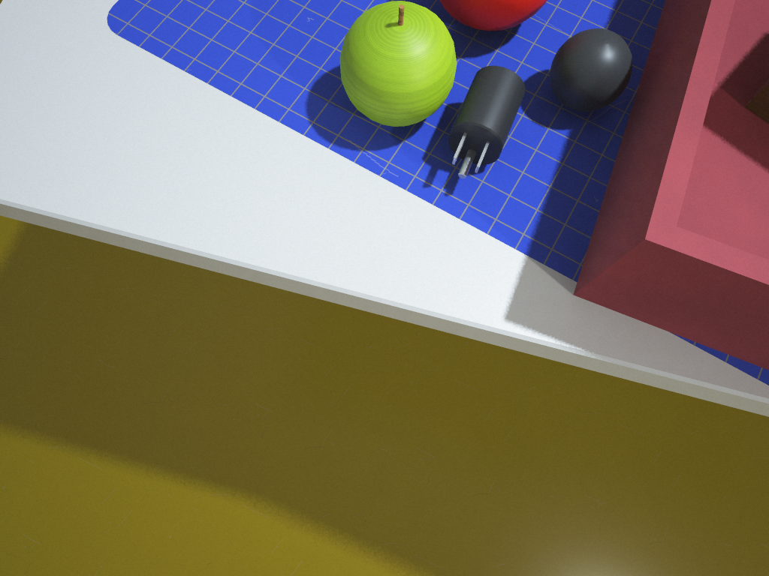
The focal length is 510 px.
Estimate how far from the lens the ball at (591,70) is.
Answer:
~268 mm
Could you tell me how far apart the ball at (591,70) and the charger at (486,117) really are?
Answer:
~63 mm
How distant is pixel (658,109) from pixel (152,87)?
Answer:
~278 mm
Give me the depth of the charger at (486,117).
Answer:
~261 mm
